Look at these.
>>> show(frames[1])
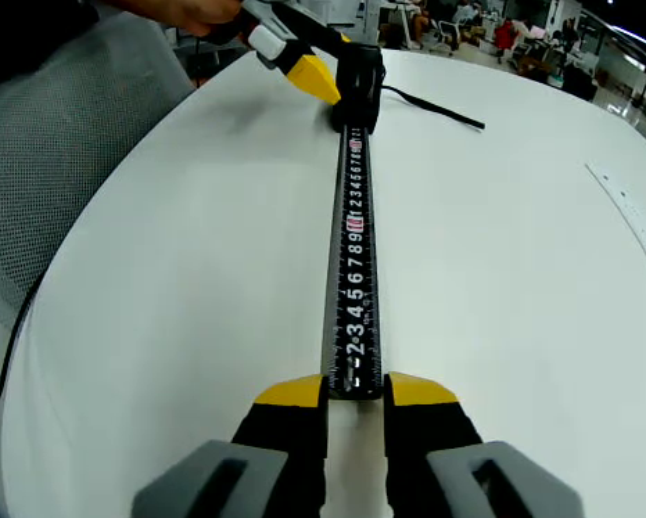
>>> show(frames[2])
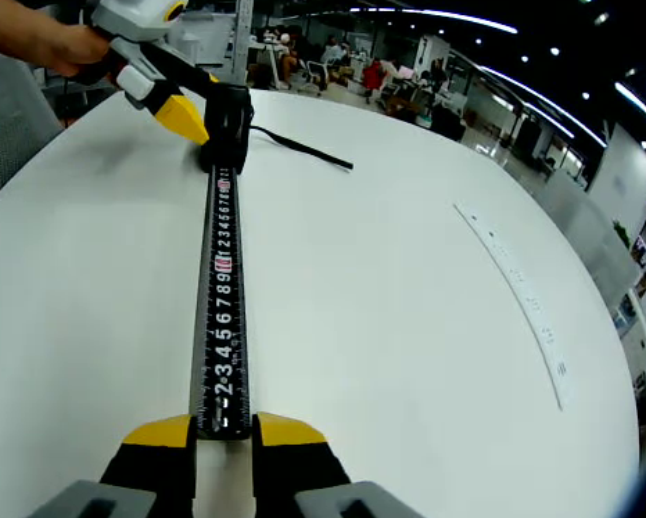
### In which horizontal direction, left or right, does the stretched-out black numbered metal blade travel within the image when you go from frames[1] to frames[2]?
left

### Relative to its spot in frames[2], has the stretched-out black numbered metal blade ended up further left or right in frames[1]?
right

